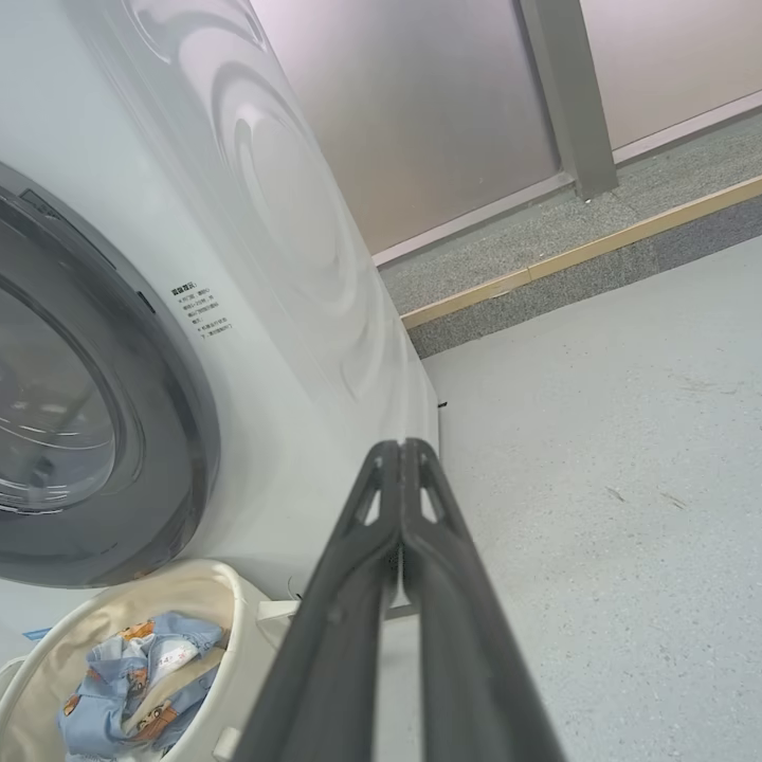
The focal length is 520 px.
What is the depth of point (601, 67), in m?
1.143
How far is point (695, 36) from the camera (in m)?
1.107
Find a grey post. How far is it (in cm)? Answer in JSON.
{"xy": [562, 93], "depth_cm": 109.8}
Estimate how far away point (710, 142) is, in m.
1.174
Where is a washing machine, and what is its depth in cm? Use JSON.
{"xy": [36, 300], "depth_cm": 40.1}
